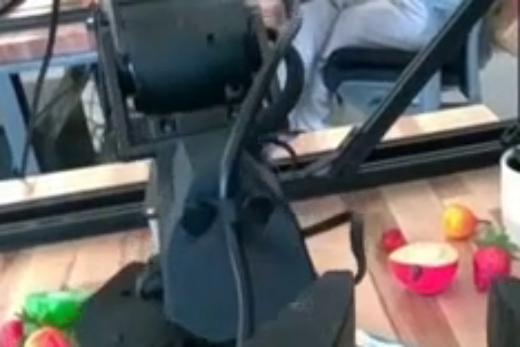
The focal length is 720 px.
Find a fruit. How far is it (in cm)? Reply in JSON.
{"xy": [425, 261], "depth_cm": 57.4}
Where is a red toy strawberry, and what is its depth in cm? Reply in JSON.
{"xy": [494, 252], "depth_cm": 57.8}
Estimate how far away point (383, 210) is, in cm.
72.0
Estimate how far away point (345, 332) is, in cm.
8.8
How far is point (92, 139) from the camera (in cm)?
261.7
